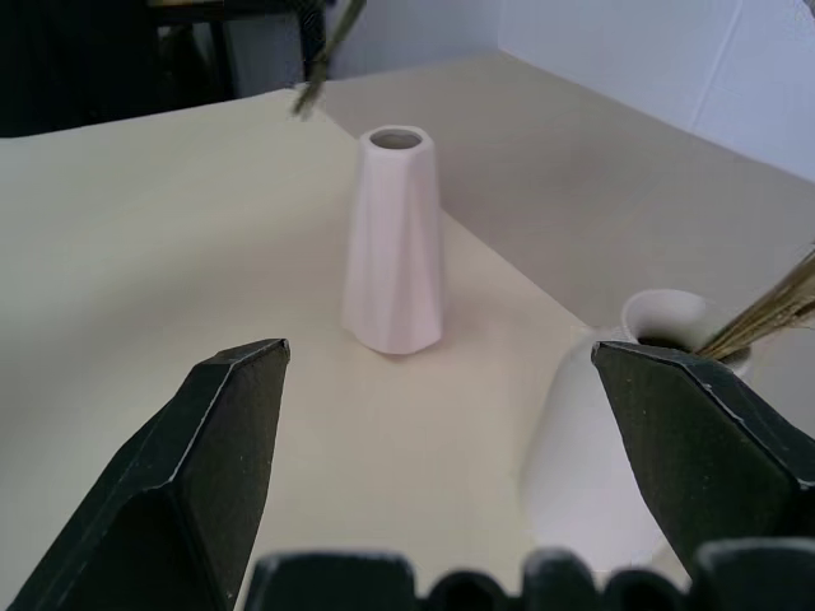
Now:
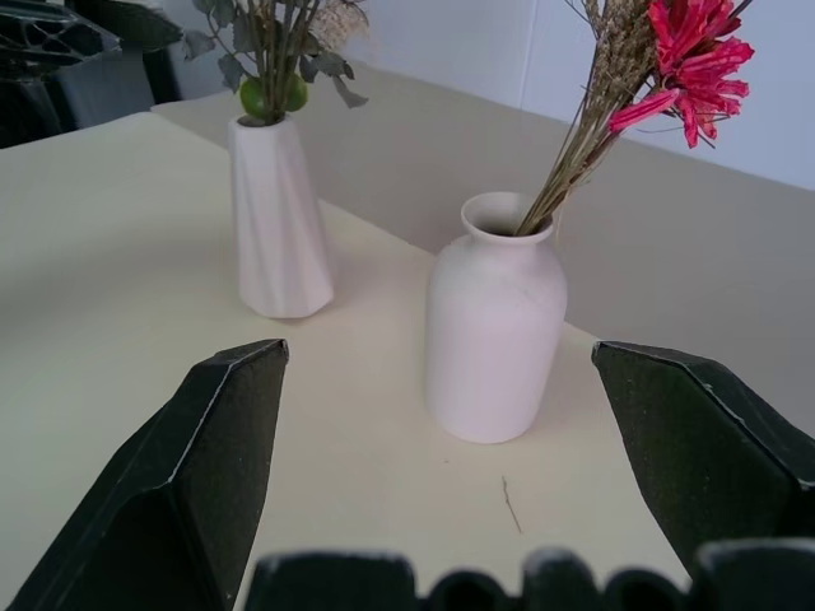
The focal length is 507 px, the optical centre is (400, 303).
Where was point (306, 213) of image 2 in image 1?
[428, 245]
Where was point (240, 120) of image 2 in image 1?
[373, 136]
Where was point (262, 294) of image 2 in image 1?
[365, 322]
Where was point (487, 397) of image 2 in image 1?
[603, 526]
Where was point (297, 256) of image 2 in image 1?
[409, 290]
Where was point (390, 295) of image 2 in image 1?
[504, 344]
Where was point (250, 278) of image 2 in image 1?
[355, 302]
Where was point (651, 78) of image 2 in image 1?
out of view
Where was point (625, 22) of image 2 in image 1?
out of view
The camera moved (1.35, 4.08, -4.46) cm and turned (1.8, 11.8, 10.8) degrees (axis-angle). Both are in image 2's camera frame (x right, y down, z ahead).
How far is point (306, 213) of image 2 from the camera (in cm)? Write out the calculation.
Match in image 1: (428, 245)
Lens distortion: small
With the camera's turn undone = (428, 245) rotated by (-1.8, -11.8, -10.8) degrees = (314, 266)
Shift in y = 266 - 213 = 53 px
Pixels from centre = 266 - 303 = -37 px
Depth = (focal length · move down - pixels from centre · move ahead) / shift = (507 · 4.08 - (-37) · (-4.46)) / 53 = (2068.56 - 165.02) / 53 = 1903.54 / 53 = 35.9 cm
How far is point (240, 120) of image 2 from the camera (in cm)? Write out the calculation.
Match in image 1: (373, 136)
Lens distortion: small
With the camera's turn undone = (373, 136) rotated by (-1.8, -11.8, -10.8) degrees = (236, 166)
Shift in y = 166 - 120 = 46 px
Pixels from centre = 166 - 303 = -137 px
Depth = (focal length · move down - pixels from centre · move ahead) / shift = (507 · 4.08 - (-137) · (-4.46)) / 46 = (2068.56 - 611.02) / 46 = 1457.54 / 46 = 31.7 cm
